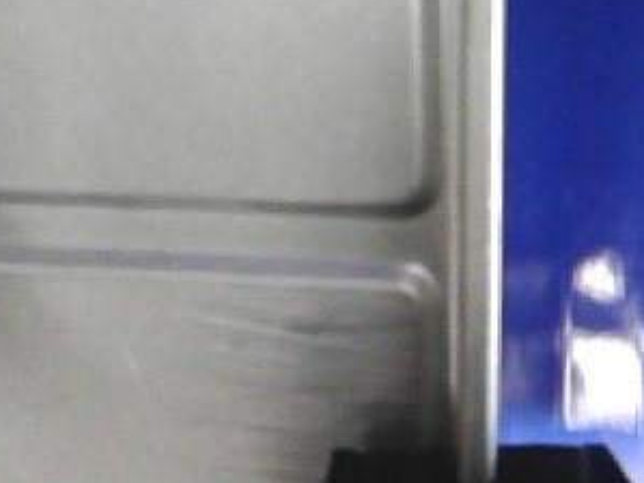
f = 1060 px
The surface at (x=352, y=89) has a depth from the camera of 5 inches.
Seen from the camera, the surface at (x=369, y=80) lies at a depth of 5 inches.
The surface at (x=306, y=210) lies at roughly 5 inches from the camera.
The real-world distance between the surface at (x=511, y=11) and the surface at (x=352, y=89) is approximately 11 inches.
